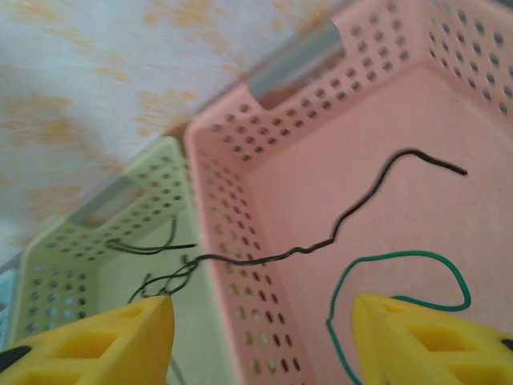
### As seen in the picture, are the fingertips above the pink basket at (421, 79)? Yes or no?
no

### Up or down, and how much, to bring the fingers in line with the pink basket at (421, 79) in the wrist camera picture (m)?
up 0.041 m

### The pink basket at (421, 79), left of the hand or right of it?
right

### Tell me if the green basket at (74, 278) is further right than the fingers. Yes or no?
no

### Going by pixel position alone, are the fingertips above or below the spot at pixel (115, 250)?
below

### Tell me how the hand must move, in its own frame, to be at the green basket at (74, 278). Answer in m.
left 0.205 m, down 0.165 m and forward 0.196 m

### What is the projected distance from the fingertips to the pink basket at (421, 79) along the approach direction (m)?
0.206 m

